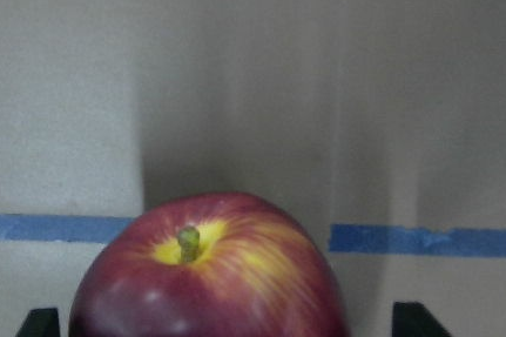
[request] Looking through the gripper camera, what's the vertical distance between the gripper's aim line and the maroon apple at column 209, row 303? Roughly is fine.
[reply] Approximately 0.02m up.
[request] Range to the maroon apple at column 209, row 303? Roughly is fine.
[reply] Roughly 0.12m.
